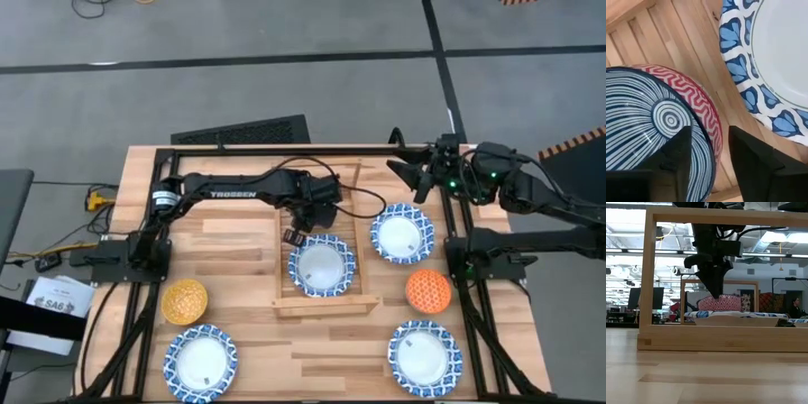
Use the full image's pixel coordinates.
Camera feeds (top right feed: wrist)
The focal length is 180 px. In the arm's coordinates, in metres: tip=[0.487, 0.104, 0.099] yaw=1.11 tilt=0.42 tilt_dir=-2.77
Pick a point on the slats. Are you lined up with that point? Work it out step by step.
Slats: at (652, 33)
Spot straight below the gripper: (728, 116)
Gap right in the picture ≈ -0.077 m
Gap up in the picture ≈ 0.086 m
Picture right, in the arm's axes = (cos(yaw), sin(yaw)) = (cos(1.11), sin(1.11)) = (0.445, 0.896)
Picture up, in the arm's axes = (-sin(yaw), cos(yaw)) = (-0.896, 0.445)
Move = gap right × picture right + gap up × picture up = -0.077 × (0.445, 0.896) + 0.086 × (-0.896, 0.445) = (-0.111, -0.031) m
New position = tip + move = (0.487, 0.104) + (-0.111, -0.031) = (0.376, 0.073) m
Length of the move = √((-0.111)² + (-0.031)²) = 0.115 m
Lined up (within 0.02 m)? 0.115 ≥ 0.02, so no
